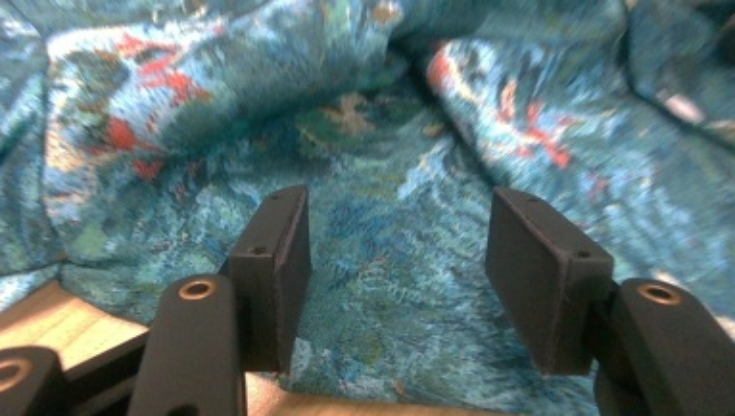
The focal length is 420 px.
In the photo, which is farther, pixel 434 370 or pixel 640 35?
pixel 640 35

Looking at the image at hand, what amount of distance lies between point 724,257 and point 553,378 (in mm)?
78

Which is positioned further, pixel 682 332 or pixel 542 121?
pixel 542 121

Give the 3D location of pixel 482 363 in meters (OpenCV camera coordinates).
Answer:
(0.029, 0.039, 0.106)

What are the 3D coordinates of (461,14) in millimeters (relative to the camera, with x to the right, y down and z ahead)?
(34, -70, 148)

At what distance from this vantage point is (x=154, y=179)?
12.4 centimetres

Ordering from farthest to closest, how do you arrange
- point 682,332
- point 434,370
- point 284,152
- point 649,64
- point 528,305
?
point 649,64 → point 284,152 → point 434,370 → point 528,305 → point 682,332

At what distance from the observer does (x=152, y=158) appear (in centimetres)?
12.4

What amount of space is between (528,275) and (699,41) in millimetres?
149

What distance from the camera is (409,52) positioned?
0.15 m

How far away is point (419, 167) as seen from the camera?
131 mm

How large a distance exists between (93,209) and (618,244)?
0.15 meters

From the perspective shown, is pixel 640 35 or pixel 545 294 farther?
pixel 640 35

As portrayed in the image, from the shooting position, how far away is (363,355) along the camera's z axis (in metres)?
0.10

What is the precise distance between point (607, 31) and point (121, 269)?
183mm

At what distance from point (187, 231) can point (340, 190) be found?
45 millimetres

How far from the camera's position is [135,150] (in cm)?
12.3

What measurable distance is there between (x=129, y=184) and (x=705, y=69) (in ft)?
0.68

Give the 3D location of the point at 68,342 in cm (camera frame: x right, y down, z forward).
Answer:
(-7.5, 3.4, 10.3)

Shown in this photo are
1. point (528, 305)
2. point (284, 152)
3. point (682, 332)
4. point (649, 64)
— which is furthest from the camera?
point (649, 64)

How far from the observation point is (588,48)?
15.4cm

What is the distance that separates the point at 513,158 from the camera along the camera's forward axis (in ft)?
0.43

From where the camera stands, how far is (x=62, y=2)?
153 millimetres
